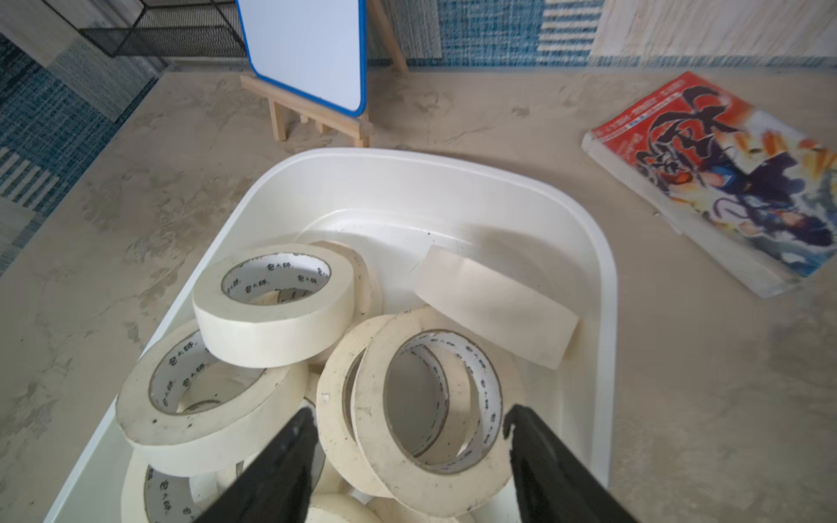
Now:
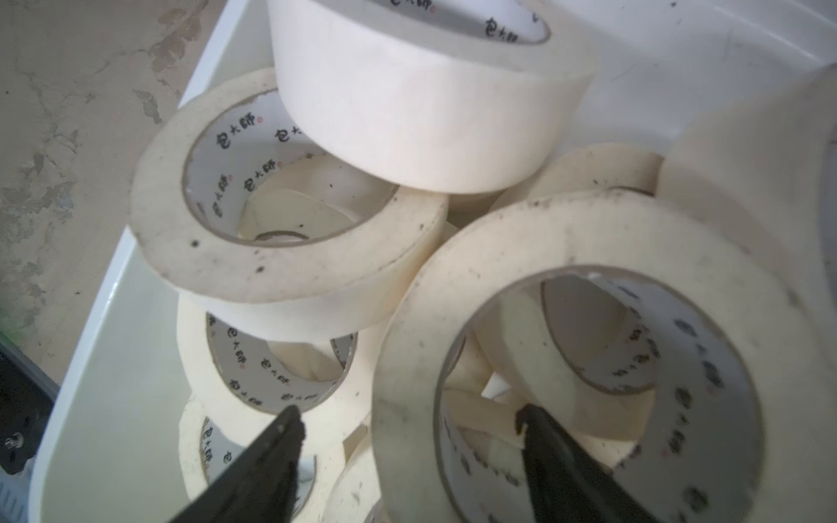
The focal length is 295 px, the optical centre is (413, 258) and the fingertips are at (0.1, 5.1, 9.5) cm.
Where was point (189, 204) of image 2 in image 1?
[152, 401]
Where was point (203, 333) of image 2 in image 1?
[141, 488]
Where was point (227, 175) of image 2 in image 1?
[173, 380]
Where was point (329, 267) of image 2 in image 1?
[227, 415]
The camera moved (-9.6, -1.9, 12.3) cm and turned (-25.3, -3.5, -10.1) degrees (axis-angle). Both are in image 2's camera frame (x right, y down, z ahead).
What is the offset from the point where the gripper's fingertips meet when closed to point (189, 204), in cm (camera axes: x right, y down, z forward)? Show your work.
Same point in image 1: (152, 401)
Lens distortion: small, but non-square pixels can throw off triangulation
Estimated depth ~ 10.0 cm
Right of the camera = (x - centre x) * depth / focal length = (189 - 413) * 10.0 / 295 = -7.6 cm
Down from the camera = (y - centre y) * depth / focal length = (204 - 258) * 10.0 / 295 = -1.8 cm
Offset = (right, down, depth) - fingertips = (-7.6, -1.8, 10.0) - (0.1, 5.1, 9.5) = (-7.7, -6.9, 0.5) cm
Is that point where the fingertips would close? no
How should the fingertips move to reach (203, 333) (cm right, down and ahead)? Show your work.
Same point in image 1: (141, 488)
Lens distortion: small, but non-square pixels can throw off triangulation
Estimated depth ~ 14.9 cm
Right of the camera ~ -10.7 cm
Down from the camera ~ 3.5 cm
Offset = (right, down, depth) - fingertips = (-10.7, 3.5, 14.9) - (0.1, 5.1, 9.5) = (-10.8, -1.6, 5.4) cm
Is that point where the fingertips would close? no
